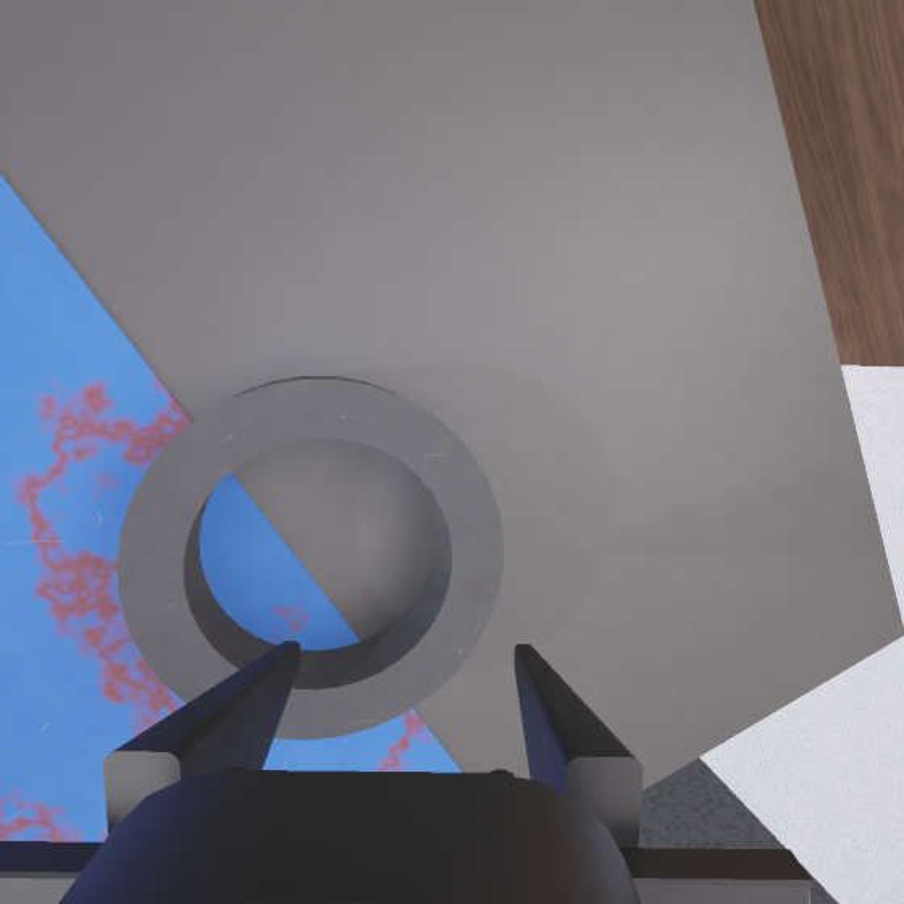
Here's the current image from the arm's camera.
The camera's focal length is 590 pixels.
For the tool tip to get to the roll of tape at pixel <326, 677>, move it 28 mm to the left, 24 mm down and 34 mm forward.
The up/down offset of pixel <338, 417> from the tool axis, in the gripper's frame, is 57 mm up.
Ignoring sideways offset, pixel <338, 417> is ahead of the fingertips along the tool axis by 26 mm.
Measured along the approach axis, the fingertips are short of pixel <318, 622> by 50 mm.
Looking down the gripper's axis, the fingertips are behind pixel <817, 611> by 98 mm.
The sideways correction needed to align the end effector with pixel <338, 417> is 21 mm to the left.
